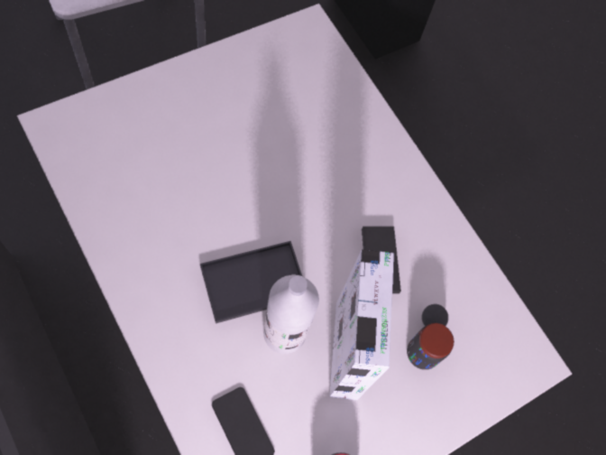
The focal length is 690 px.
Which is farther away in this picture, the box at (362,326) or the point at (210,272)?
Of the two, the box at (362,326) and the point at (210,272), the farther is the point at (210,272).
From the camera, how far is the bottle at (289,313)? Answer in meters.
Along the camera's viewing axis, the bottle at (289,313) is 1.18 m out.
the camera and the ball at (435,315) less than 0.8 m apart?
nope
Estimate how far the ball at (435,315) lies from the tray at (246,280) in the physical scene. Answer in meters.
The estimated distance from the ball at (435,315) to the tray at (246,280) is 0.40 m.
